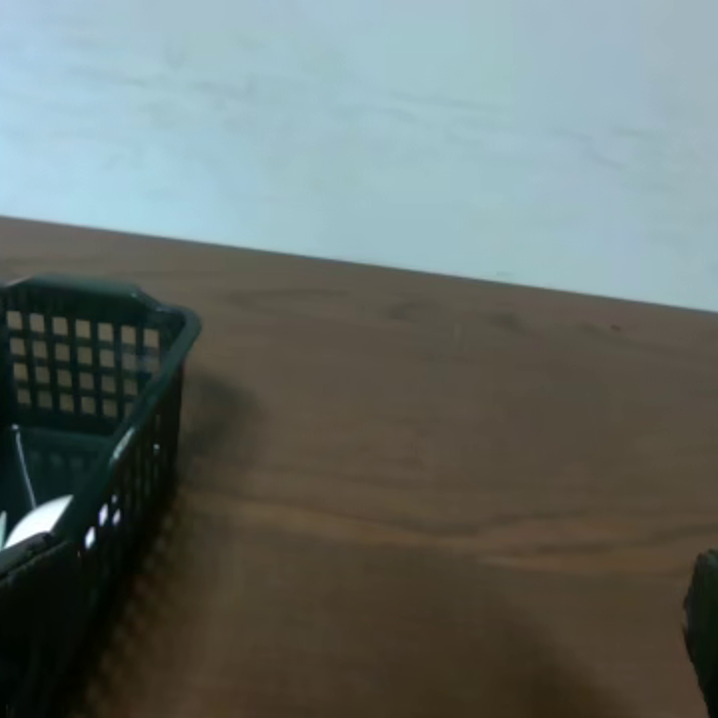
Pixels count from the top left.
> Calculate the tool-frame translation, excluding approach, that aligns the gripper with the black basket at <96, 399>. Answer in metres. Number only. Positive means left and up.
[+0.154, -0.095]
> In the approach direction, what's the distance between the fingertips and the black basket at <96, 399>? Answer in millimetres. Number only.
234
